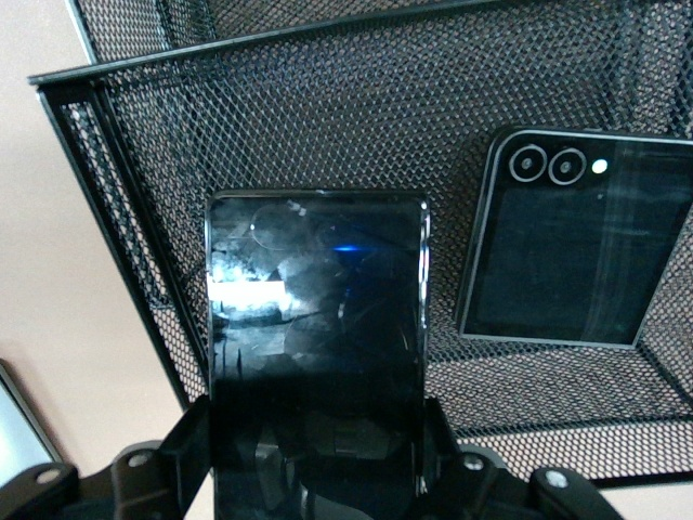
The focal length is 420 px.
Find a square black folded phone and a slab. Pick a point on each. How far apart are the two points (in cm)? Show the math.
Square black folded phone: pixel (580, 243), depth ≈ 14.9 cm
Slab: pixel (314, 325), depth ≈ 13.0 cm
Offset in the image plane ≈ 9.7 cm
Depth offset = 14.9 − 13.0 = 1.9 cm
Distance = √(offset in the image plane² + depth offset²) = √(9.7² + 1.9²) = 9.9 cm
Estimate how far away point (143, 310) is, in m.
0.16
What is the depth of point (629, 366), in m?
0.25
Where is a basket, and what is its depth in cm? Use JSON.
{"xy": [325, 107], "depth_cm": 17.8}
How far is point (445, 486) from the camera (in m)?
0.10
